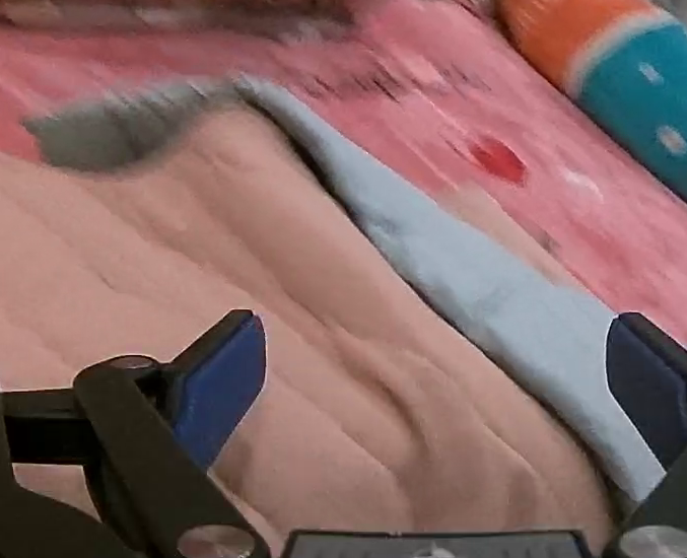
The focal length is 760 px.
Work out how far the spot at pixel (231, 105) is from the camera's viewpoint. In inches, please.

11.1 in.

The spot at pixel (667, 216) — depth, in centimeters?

72.9 cm.

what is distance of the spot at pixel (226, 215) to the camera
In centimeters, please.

25.0 cm.

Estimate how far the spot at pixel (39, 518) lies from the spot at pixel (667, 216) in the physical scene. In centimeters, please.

76.4 cm.

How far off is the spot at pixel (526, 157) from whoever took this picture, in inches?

25.9 in.

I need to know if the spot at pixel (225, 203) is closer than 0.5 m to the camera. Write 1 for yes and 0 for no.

1

